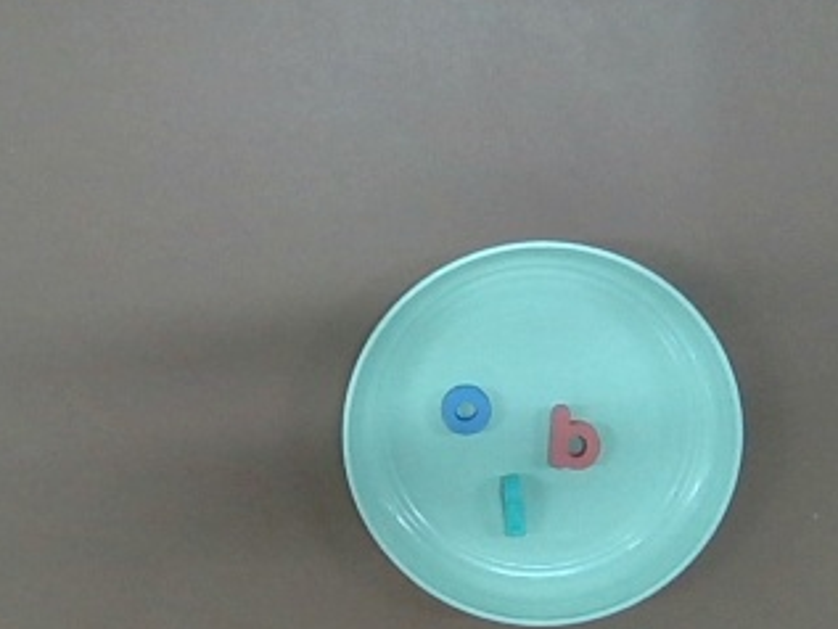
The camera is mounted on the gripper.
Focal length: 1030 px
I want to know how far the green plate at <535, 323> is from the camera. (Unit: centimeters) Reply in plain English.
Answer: Measured from the camera, the green plate at <535, 323> is 51.9 cm away.
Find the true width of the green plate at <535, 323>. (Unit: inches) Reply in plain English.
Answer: Width-wise, the green plate at <535, 323> comes in at 7.7 in.
